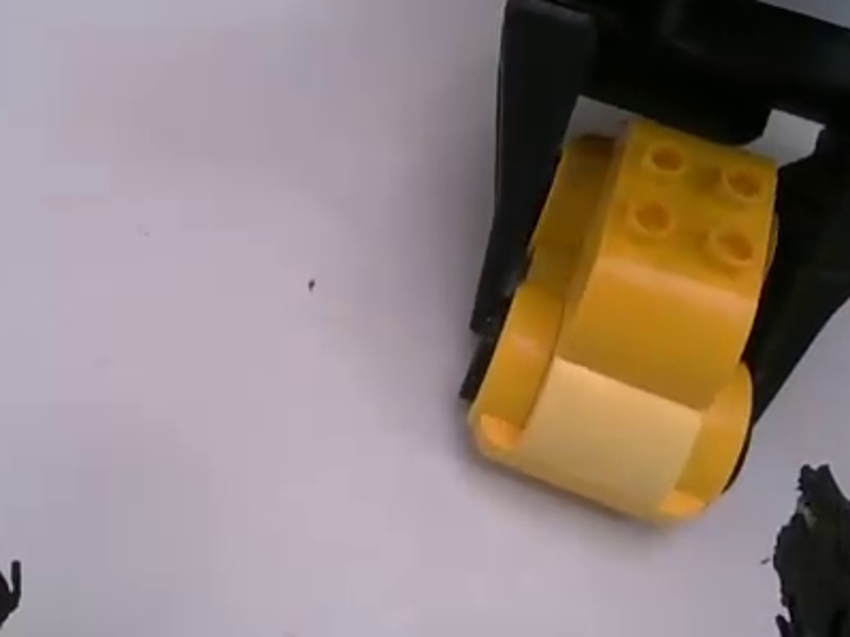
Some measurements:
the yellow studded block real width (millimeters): 51
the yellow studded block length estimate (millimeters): 81
